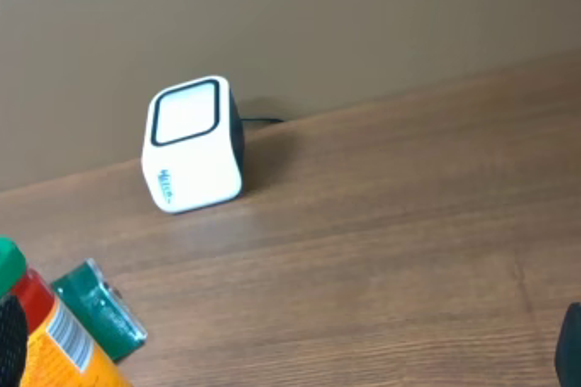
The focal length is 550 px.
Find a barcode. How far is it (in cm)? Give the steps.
Location: (68, 335)
Opposite edges: (54, 317), (89, 359)
Apparent size = √((89 - 54)² + (359 - 317)²) = 55 px
Actual size ≈ 2.6 cm
Distance from the camera = focal length × actual size / apparent size = 550 × 2.6 / 55 = 26.0 cm
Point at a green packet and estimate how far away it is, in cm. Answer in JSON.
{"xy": [90, 297], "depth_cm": 43.6}
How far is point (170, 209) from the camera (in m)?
0.525
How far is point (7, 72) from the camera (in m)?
0.643
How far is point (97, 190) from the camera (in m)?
0.632
